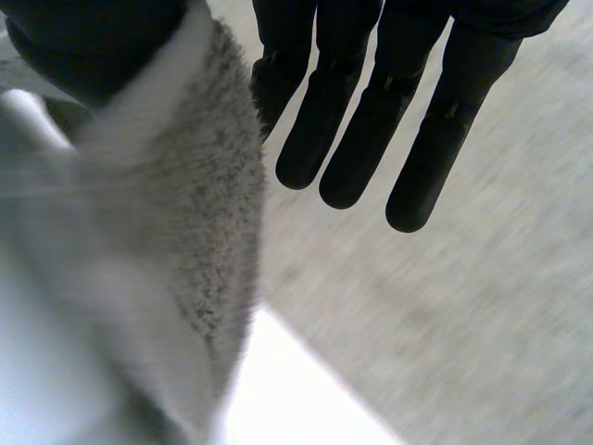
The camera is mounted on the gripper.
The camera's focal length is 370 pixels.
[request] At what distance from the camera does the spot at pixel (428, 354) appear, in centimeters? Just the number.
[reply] 53.2
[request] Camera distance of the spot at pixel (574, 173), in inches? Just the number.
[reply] 19.5
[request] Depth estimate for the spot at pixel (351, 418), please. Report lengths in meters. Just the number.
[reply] 0.496
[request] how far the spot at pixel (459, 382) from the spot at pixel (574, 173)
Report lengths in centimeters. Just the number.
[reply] 33.2
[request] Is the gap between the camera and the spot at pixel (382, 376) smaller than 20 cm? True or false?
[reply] False.
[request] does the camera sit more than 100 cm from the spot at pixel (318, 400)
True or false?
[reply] False.
